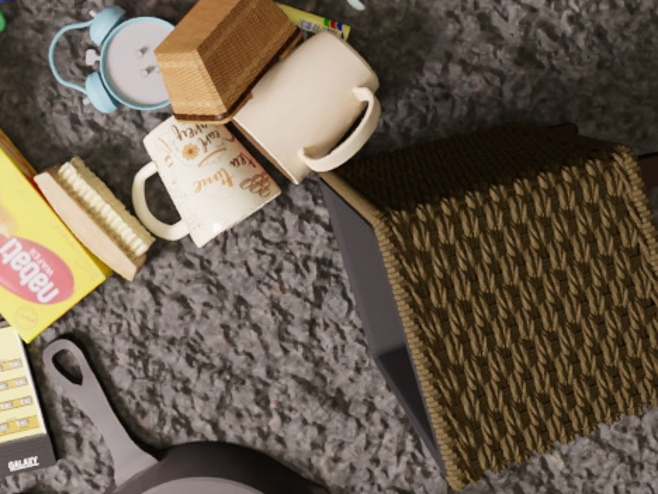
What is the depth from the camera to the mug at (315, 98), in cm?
100.7
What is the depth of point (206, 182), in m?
1.010
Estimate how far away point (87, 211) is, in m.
1.043
